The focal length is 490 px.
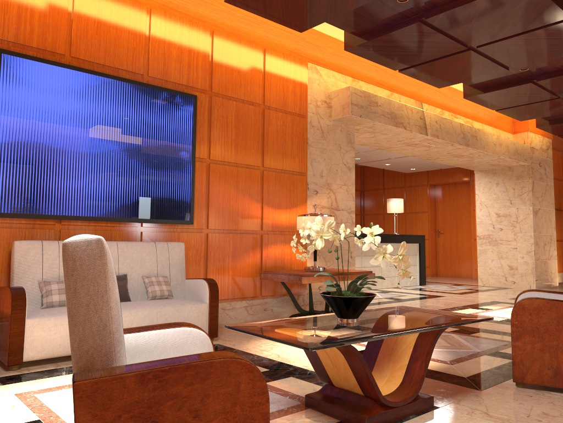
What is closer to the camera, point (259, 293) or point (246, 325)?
point (246, 325)

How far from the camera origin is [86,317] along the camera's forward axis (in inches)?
55.5

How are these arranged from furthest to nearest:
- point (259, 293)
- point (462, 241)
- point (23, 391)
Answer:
point (462, 241) → point (259, 293) → point (23, 391)

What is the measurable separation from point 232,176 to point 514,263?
26.3 feet

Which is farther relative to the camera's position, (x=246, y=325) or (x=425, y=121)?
(x=425, y=121)

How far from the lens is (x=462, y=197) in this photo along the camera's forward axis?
13853 mm

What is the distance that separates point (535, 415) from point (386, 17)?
4.05 meters

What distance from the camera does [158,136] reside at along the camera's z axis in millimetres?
5147

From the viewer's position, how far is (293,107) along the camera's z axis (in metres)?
6.56

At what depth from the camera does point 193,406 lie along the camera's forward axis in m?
1.41

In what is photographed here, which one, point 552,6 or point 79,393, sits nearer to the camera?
point 79,393

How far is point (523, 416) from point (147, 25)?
4.84 metres

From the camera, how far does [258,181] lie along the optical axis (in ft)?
19.9

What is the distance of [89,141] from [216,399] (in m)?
3.78

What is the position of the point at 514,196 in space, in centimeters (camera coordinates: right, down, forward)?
(532, 11, 1111)

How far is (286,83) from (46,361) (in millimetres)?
4313

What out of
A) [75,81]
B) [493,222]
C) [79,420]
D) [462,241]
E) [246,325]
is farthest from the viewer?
[462,241]

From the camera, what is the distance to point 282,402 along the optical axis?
9.52 feet

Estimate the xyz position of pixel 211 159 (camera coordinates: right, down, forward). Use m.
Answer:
(-0.81, -0.38, 5.63)

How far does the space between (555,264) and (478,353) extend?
8589mm

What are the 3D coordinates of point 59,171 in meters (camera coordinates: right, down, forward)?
(-2.03, -0.19, 4.46)

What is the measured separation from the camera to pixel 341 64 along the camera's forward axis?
7327 millimetres

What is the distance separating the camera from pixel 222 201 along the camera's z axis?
5.69m
